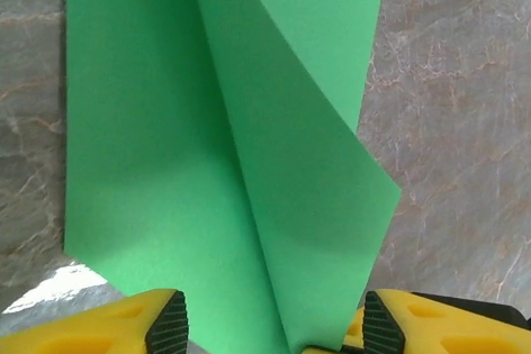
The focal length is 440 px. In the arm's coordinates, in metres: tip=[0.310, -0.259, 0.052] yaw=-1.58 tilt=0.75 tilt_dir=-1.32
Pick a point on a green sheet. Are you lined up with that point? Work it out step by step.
Green sheet: pixel (225, 185)
Spot straight below the gripper: (186, 248)
Error right in the image ≈ 0.013 m
Error up in the image ≈ 0.015 m
Image right, in the arm's axes = (cos(yaw), sin(yaw)) = (cos(-1.58), sin(-1.58)) = (-0.009, -1.000)
Image up, in the arm's axes = (-sin(yaw), cos(yaw)) = (1.000, -0.009)
Move = error right × image right + error up × image up = 0.013 × (-0.009, -1.000) + 0.015 × (1.000, -0.009) = (0.015, -0.013) m
New position = tip + move = (0.310, -0.259) + (0.015, -0.013) = (0.325, -0.272) m
Distance to move = √(0.015² + (-0.013)²) = 0.01985 m
Lined up (within 0.02 m)? 0.01985 < 0.02, so yes
